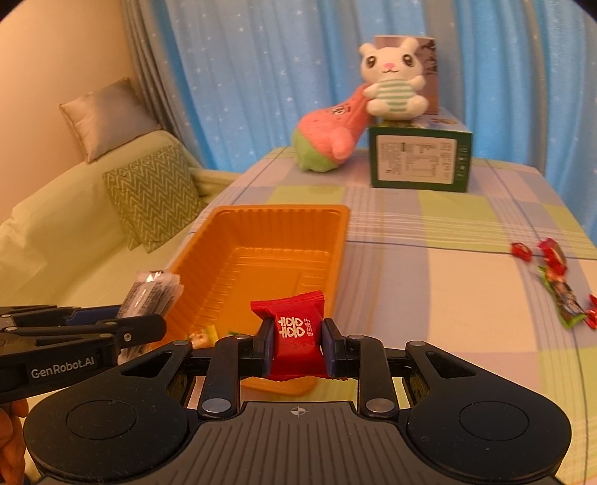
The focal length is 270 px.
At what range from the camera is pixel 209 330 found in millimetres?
330

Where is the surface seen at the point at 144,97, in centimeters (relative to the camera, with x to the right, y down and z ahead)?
(-86.7, -91.9, 122.5)

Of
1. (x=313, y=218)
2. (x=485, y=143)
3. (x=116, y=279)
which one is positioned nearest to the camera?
(x=313, y=218)

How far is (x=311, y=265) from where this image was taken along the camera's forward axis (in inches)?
15.70

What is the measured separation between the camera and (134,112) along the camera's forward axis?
1136 mm

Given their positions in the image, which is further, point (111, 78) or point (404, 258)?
point (111, 78)

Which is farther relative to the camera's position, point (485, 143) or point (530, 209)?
point (485, 143)

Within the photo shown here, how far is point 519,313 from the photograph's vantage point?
26.8 cm

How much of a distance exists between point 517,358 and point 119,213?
140.0 cm

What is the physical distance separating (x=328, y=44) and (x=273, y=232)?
0.728 metres

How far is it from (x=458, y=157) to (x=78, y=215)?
1.358 metres

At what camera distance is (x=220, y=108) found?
1.144 m

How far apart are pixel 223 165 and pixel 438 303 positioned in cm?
132.8

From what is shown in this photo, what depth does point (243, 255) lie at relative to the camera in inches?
17.33

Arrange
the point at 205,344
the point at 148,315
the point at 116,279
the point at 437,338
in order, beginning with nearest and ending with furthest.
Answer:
the point at 148,315 < the point at 437,338 < the point at 205,344 < the point at 116,279

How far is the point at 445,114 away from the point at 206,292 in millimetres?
619

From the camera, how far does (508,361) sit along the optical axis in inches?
9.03

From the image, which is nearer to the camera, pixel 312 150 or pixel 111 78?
pixel 312 150

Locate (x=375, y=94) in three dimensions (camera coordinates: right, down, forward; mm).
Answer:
(150, -315, 455)

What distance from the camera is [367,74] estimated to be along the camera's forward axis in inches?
17.91

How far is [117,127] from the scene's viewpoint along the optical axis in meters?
1.064

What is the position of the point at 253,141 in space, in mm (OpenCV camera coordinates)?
(-196, -536, 1192)

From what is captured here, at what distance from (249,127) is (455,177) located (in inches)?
37.76
